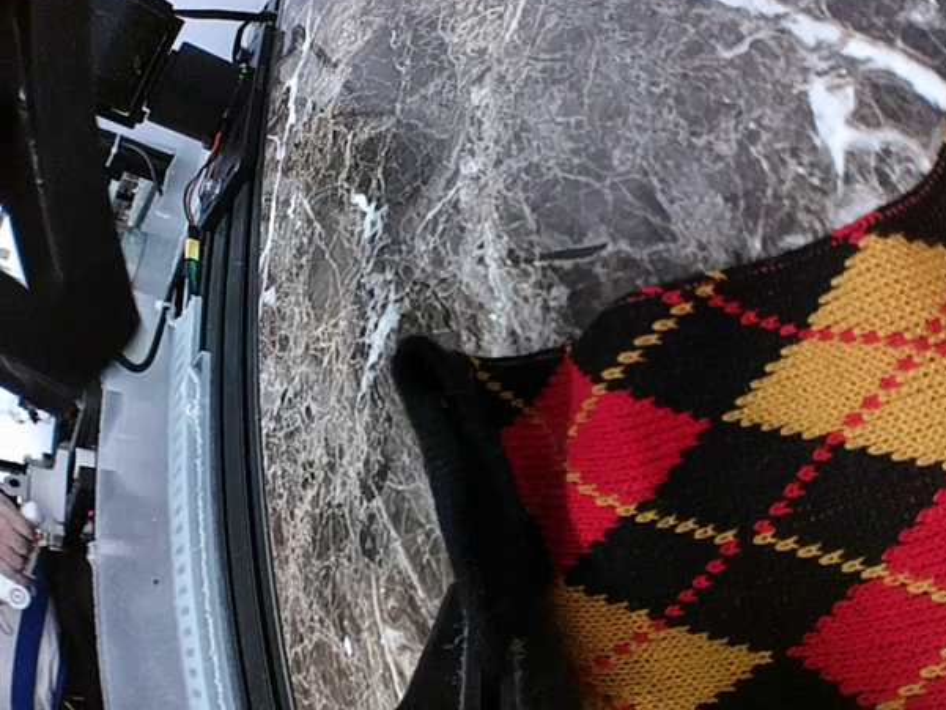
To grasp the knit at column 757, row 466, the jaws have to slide right.
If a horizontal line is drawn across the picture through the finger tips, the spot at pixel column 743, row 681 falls below it.
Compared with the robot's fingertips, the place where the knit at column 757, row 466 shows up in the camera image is higher.
